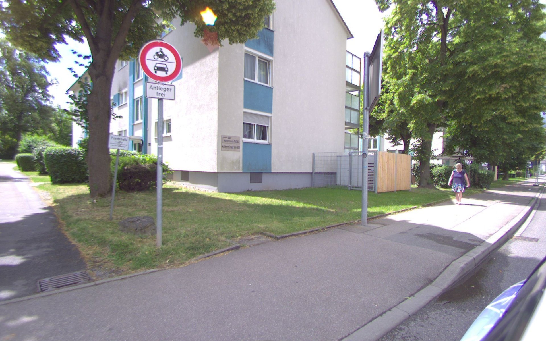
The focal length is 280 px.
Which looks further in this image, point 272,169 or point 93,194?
point 272,169

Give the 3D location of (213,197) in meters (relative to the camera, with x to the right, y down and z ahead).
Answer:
(-1.92, 1.00, 9.79)

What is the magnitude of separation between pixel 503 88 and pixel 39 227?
56.6 feet

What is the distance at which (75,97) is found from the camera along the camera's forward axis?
8.11 metres

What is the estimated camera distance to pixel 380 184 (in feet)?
43.6

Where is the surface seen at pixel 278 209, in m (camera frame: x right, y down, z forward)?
(0.26, 1.17, 8.08)

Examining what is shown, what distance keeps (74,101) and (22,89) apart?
5976 cm

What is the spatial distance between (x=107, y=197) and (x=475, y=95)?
17189 mm

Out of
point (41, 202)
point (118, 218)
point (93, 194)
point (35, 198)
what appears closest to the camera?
point (118, 218)

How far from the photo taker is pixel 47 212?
23.7ft

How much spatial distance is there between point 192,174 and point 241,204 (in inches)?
204

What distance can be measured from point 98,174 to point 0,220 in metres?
2.30

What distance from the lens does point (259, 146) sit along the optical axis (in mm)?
13040

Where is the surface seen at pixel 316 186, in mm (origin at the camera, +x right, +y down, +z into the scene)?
(2624, 1026, 15799)

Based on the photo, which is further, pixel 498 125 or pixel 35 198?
pixel 498 125

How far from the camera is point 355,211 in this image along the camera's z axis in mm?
8075

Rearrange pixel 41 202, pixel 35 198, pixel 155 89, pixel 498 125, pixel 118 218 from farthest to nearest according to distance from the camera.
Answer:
1. pixel 498 125
2. pixel 35 198
3. pixel 41 202
4. pixel 118 218
5. pixel 155 89

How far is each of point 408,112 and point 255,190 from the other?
961 centimetres

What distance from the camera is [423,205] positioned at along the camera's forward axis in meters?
10.2

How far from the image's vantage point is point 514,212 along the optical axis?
31.2ft

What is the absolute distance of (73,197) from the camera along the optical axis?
28.7 feet

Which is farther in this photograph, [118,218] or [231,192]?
[231,192]

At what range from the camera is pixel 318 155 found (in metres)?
16.1
